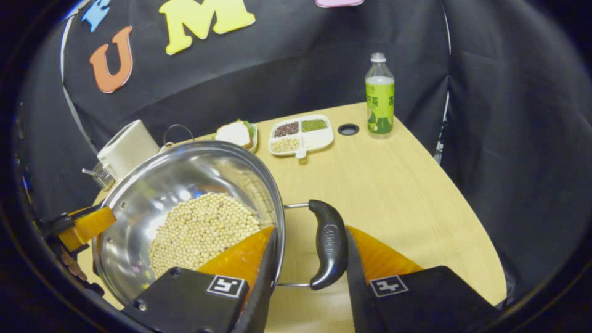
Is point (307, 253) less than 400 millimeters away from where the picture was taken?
Yep
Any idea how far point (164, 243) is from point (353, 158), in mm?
About 374 millimeters
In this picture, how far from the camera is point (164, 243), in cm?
About 20.1 centimeters
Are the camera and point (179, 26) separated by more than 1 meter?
Nope
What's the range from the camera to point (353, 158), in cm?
About 39.3 centimeters
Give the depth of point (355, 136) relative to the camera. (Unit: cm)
About 44.6 centimeters
